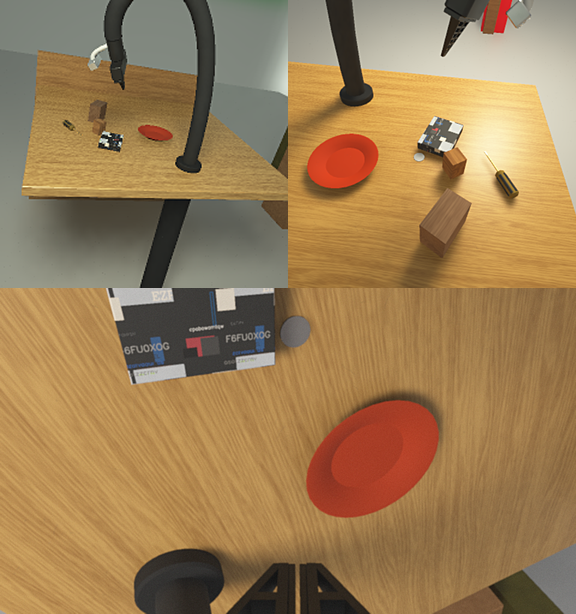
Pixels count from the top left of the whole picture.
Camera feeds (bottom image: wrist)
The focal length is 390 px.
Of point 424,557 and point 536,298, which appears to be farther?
point 424,557

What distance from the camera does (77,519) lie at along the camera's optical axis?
0.327 metres

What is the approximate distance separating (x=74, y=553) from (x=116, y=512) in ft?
0.193

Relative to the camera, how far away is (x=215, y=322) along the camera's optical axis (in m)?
0.246

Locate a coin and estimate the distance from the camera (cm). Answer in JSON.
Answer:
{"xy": [295, 331], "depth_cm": 28.9}

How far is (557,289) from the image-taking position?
0.348 m

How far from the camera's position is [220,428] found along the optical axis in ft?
1.050

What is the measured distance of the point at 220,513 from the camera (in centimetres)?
37.7

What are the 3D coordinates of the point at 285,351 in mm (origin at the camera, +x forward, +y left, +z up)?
(298, 2, 76)

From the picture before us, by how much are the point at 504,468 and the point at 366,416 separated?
0.257 m

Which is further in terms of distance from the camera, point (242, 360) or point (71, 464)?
point (71, 464)

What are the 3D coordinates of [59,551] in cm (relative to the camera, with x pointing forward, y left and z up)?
(34.1, 20.1, -8.8)

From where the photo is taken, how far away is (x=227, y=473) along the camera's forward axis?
0.351 meters

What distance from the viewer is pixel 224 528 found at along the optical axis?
1.285 feet

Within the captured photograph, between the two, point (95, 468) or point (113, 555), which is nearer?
point (95, 468)

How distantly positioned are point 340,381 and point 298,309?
0.075m

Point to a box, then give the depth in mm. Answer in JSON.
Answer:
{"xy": [193, 330], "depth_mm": 244}

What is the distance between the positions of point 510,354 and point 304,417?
216 mm

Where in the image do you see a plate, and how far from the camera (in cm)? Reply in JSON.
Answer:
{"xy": [372, 458], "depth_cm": 39.6}

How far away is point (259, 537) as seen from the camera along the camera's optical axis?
16.42 inches
